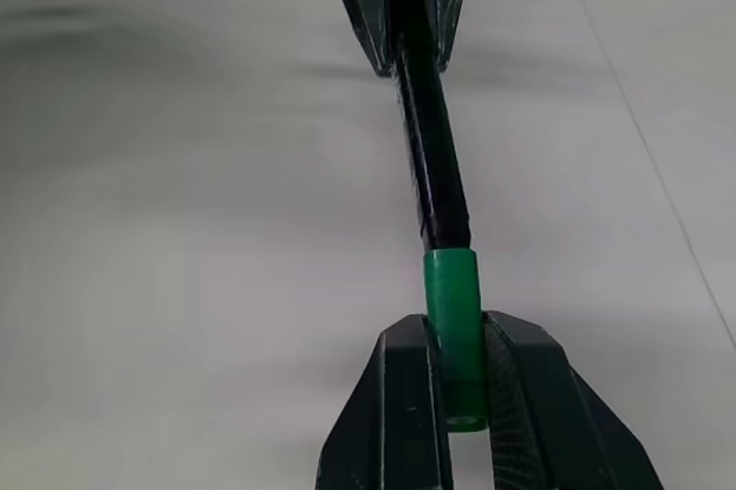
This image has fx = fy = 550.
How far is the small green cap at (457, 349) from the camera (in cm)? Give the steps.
True size ≈ 3.2 cm
Edges: (449, 250), (464, 430)
Apparent size = √((464 - 449)² + (430 - 250)²) = 181 px
Distance = focal length · true size / apparent size = 550 · 3.2 / 181 = 9.7 cm
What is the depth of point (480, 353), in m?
0.093
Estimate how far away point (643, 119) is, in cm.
35.3
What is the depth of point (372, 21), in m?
0.118
